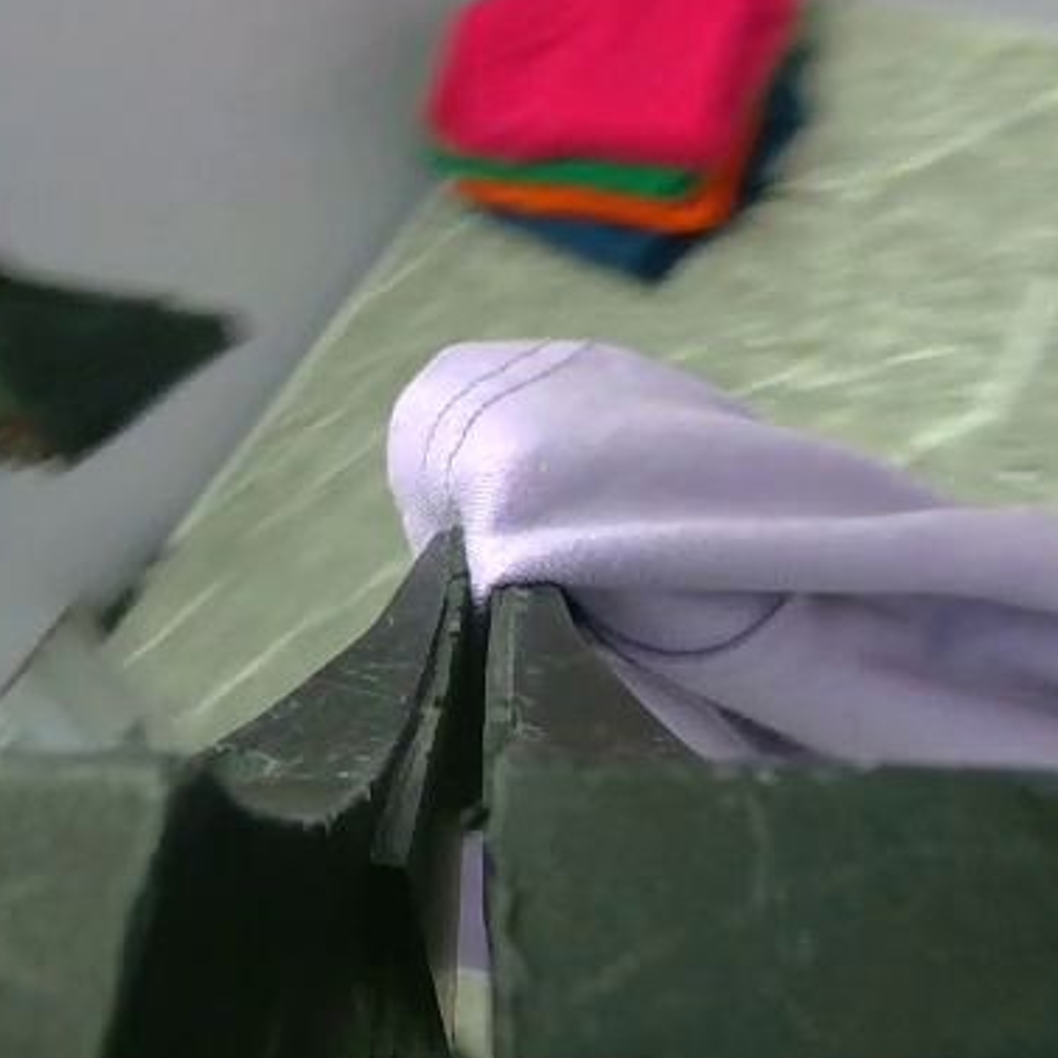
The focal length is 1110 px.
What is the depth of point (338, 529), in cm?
78.7
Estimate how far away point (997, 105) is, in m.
0.70
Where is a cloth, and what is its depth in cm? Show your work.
Position in the image: (627, 54)
Edge pixels: (447, 40), (787, 40)
Span in the image = 787 − 447 = 340 px
Actual span ≈ 23.2 cm
Distance from the camera = focal length × actual span / span in the image = 1110 × 23.2 / 340 = 75.7 cm
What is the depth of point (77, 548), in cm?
85.2
